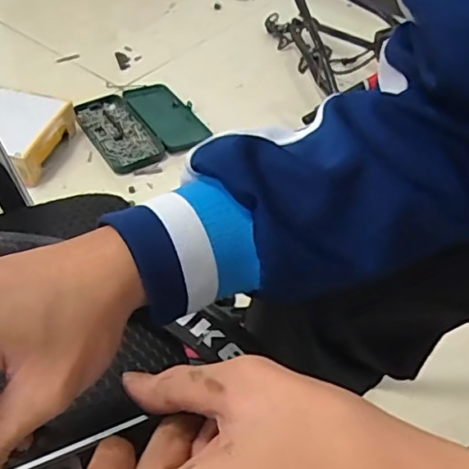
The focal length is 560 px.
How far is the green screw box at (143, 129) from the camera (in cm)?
125.8
